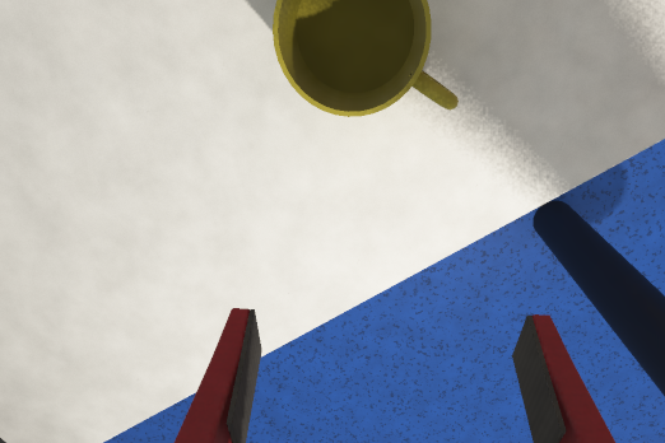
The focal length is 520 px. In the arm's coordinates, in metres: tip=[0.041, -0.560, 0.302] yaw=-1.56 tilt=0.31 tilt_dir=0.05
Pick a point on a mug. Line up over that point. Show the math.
Mug: at (356, 43)
Going straight down, the gripper lands at: (374, 130)
Offset right in the image: about -0.015 m
Offset up in the image: about 0.062 m
Image right, in the arm's axes = (cos(yaw), sin(yaw)) = (cos(-1.56), sin(-1.56)) = (0.011, -1.000)
Image up, in the arm's axes = (-sin(yaw), cos(yaw)) = (1.000, 0.011)
Move = offset right * image right + offset up * image up = -0.015 * (0.011, -1.000) + 0.062 * (1.000, 0.011) = (0.062, 0.016) m
Target = tip + move = (0.041, -0.560) + (0.062, 0.016) = (0.103, -0.544) m
Distance to move = sqrt(0.062^2 + 0.016^2) = 0.064 m
Lined up before moving (within 0.02 m)? 0.064 >= 0.02, so no
